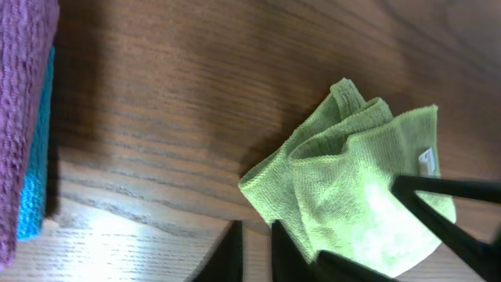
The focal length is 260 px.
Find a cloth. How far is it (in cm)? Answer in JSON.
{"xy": [317, 186], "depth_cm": 18.1}
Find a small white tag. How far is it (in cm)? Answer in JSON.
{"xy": [427, 157], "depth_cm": 20.6}
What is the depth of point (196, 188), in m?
0.20
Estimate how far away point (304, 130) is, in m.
0.20
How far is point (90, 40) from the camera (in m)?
0.17
